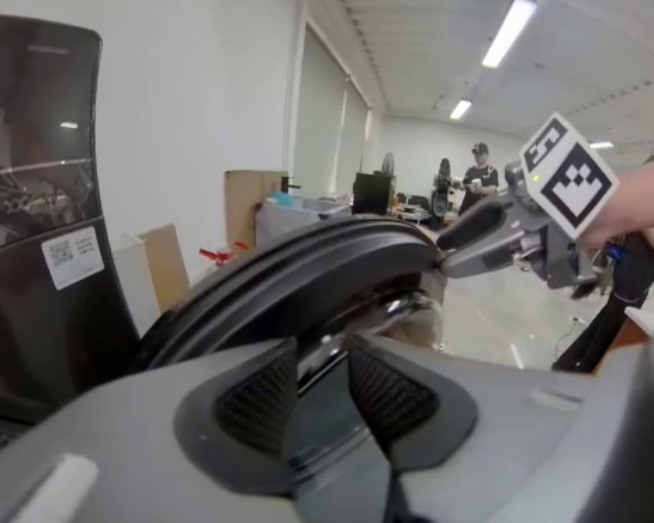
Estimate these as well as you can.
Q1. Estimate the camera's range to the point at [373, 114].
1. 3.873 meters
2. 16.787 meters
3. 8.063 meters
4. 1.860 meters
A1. 1.

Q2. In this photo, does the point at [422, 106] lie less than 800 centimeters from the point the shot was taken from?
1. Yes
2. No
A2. 1.

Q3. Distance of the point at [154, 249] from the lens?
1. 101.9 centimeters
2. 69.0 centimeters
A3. 2.

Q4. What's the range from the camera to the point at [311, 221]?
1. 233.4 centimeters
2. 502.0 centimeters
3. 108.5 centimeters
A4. 3.

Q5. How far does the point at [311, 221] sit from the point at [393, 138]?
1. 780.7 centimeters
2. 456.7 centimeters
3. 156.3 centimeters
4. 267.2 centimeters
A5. 2.

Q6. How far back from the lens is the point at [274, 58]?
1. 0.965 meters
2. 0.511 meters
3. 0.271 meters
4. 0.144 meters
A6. 1.

